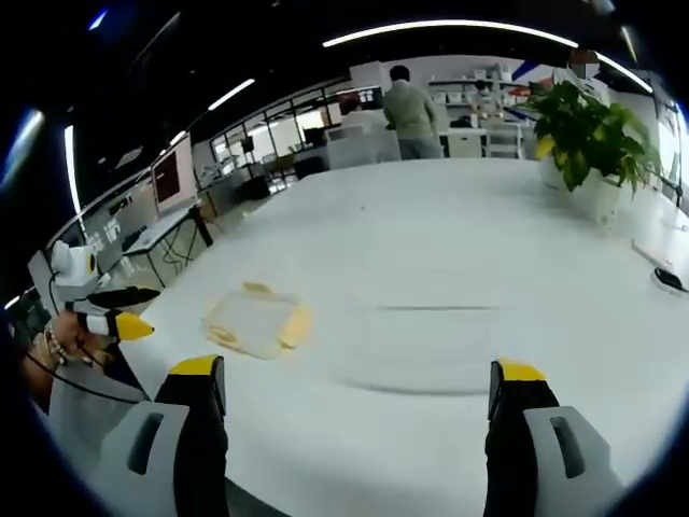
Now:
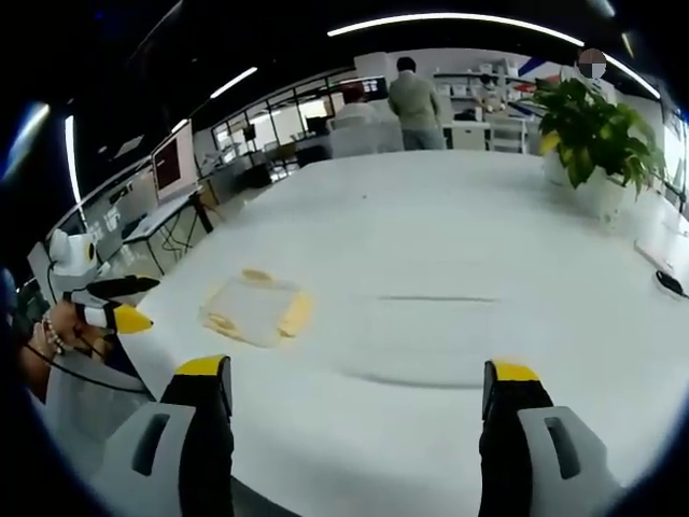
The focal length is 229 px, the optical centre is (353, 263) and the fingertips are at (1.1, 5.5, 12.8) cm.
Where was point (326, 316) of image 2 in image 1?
[326, 327]
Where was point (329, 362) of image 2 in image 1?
[329, 372]
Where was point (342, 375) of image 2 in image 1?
[345, 386]
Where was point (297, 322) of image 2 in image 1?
[297, 334]
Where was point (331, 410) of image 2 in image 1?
[331, 420]
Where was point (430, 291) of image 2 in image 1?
[428, 300]
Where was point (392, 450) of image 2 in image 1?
[393, 458]
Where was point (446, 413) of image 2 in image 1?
[447, 420]
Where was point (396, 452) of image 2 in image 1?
[398, 460]
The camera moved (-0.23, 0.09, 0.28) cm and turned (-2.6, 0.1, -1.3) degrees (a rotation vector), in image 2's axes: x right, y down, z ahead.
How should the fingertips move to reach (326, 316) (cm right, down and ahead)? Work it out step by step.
In image 1: (326, 327)
Lens distortion: small
Without the rotation = (326, 327) rotated by (2.6, -0.1, 1.3) degrees = (325, 315)
Parallax in x = 325 - 326 = -1 px, too small to triangulate
Depth by eye ≈ 27.4 cm
Right of the camera ≈ -3.2 cm
Down from the camera ≈ 6.5 cm
From the fingertips = (right, down, depth) - fingertips = (-3.2, 6.5, 27.4) - (1.1, 5.5, 12.8) = (-4.3, 1.0, 14.6) cm
If I closed now, would that point be between the fingertips? no
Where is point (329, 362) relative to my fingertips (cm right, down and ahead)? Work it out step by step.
In image 1: (329, 372)
Lens distortion: small
Without the rotation = (329, 372) rotated by (2.6, -0.1, 1.3) degrees = (327, 359)
Parallax in y = 359 - 362 = -3 px, too small to triangulate
Depth by eye ≈ 22.0 cm
Right of the camera ≈ -2.4 cm
Down from the camera ≈ 10.2 cm
From the fingertips = (right, down, depth) - fingertips = (-2.4, 10.2, 22.0) - (1.1, 5.5, 12.8) = (-3.5, 4.7, 9.2) cm
If I closed now, would that point be between the fingertips? no
